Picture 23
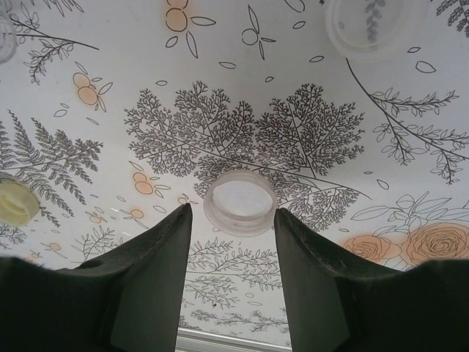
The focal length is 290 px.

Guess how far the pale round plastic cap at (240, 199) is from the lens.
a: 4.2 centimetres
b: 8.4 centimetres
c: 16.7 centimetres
c: 16.7 centimetres
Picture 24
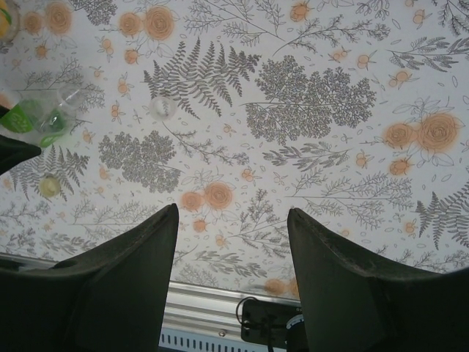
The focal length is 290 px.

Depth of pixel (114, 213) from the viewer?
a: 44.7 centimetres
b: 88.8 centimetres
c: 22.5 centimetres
a: 44.7 centimetres
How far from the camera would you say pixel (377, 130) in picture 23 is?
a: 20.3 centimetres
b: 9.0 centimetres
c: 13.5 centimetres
c: 13.5 centimetres
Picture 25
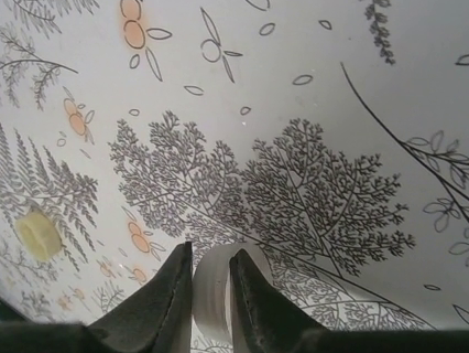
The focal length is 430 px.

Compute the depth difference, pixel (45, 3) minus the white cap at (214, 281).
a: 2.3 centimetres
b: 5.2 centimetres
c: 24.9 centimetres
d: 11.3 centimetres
a: 2.3 centimetres
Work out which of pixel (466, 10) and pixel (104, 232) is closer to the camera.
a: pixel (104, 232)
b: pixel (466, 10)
b: pixel (466, 10)
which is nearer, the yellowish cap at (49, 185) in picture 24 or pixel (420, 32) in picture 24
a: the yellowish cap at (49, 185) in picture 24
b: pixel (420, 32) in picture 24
b: pixel (420, 32) in picture 24
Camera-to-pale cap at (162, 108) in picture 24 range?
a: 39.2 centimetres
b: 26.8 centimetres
a: 39.2 centimetres
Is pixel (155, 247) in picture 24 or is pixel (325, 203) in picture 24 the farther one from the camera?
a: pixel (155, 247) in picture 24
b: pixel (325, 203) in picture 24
b: pixel (325, 203) in picture 24
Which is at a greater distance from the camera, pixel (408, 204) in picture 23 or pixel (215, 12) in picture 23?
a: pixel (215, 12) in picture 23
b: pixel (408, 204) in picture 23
b: pixel (408, 204) in picture 23
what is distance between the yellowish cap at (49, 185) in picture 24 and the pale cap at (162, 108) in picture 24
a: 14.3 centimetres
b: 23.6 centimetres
b: 23.6 centimetres
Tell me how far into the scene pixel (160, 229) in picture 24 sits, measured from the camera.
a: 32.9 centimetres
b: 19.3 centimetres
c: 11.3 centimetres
c: 11.3 centimetres
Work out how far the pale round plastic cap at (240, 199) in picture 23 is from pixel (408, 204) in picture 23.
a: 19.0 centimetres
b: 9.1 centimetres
b: 9.1 centimetres
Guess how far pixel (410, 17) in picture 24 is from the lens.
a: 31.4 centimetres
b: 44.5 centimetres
a: 31.4 centimetres
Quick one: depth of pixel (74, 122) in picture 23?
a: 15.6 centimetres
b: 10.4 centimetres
a: 15.6 centimetres
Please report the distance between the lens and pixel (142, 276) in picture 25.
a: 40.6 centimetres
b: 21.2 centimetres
b: 21.2 centimetres
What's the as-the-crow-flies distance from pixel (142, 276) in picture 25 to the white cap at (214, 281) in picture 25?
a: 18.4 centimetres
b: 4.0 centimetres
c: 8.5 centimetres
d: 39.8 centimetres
c: 8.5 centimetres
